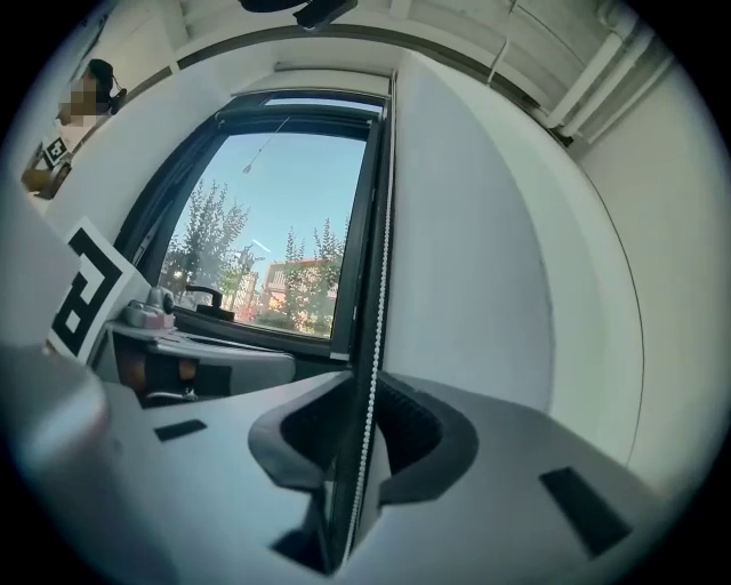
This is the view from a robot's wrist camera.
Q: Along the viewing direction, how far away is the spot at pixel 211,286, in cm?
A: ~35.7 cm.
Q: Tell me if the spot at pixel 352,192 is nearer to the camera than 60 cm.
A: Yes.
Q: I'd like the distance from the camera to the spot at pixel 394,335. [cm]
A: ~22.8 cm.
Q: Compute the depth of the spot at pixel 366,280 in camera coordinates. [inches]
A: ~12.3 in.
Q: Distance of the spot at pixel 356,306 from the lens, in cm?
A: ~30.6 cm.
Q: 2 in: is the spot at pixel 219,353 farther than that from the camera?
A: Yes.
